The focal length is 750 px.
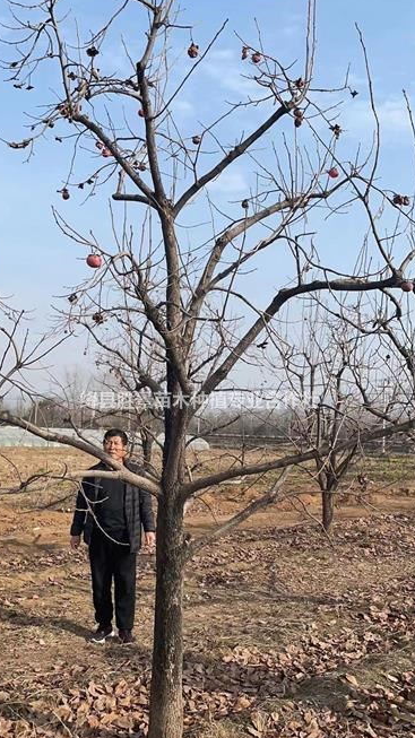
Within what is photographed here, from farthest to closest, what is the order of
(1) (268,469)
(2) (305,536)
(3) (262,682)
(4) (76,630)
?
(2) (305,536) → (4) (76,630) → (3) (262,682) → (1) (268,469)

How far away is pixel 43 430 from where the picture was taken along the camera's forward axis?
344cm

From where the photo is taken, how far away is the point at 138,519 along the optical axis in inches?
245

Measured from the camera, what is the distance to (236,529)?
513 inches

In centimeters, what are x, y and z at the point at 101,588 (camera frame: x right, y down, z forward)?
(-88, 181, 614)

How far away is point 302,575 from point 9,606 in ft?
11.5

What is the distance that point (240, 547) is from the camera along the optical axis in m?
10.9

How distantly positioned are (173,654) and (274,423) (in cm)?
210

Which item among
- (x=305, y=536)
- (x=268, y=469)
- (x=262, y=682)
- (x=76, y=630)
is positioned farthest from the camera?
(x=305, y=536)

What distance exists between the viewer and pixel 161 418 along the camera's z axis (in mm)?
4638

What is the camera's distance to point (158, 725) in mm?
3893

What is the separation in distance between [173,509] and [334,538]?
8.14 m

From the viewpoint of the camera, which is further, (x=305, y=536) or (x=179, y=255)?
(x=305, y=536)

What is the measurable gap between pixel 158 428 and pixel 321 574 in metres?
4.83

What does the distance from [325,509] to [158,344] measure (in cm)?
752

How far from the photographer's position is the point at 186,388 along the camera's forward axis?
384 centimetres

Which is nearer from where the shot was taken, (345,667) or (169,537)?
(169,537)

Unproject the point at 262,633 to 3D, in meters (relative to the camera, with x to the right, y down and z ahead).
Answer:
(0.48, 2.27, 6.37)

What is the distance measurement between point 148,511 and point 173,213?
9.73 ft

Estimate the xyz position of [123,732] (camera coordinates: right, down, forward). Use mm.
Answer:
(-481, 2094, 4238)

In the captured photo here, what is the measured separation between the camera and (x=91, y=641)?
19.9 feet

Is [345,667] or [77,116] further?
[345,667]

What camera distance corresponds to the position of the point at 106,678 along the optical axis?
5119mm
